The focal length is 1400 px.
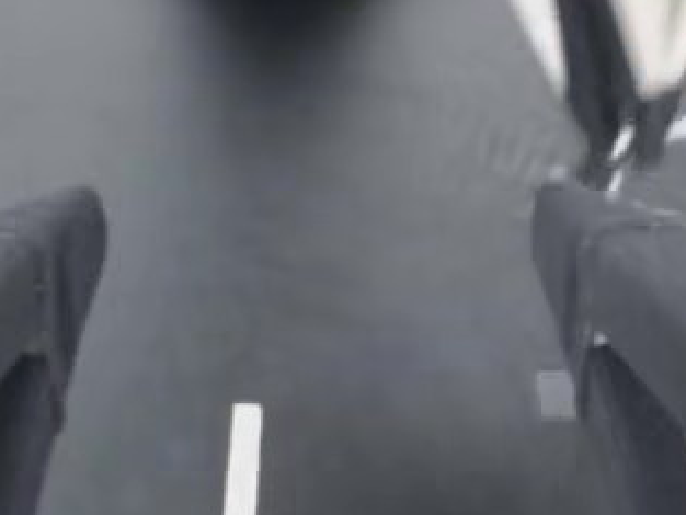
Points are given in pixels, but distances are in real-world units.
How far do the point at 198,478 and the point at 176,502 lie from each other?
0.035 ft

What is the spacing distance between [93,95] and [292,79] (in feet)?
0.269

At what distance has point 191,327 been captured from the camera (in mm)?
475

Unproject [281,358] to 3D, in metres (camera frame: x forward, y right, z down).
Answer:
(0.468, -0.020, 0.033)

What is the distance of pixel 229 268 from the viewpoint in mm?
497

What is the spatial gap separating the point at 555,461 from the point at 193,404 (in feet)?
0.380

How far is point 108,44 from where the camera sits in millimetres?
589

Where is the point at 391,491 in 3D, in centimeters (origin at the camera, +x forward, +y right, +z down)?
(43.3, 1.5, 7.1)

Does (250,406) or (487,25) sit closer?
(250,406)

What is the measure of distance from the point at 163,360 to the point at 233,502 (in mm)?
61

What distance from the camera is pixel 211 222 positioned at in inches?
20.21

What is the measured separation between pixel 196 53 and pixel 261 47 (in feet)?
0.094

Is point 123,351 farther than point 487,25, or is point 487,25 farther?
point 487,25

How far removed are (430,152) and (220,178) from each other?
8.5 cm

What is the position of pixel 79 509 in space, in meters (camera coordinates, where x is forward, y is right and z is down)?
(0.420, -0.078, 0.074)

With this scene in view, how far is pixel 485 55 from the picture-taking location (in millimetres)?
603

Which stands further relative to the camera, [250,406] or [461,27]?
[461,27]

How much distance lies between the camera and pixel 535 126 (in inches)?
22.42

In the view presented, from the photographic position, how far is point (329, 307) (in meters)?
0.487

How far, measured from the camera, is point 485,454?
44.6 centimetres

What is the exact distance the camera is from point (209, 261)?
0.498 m
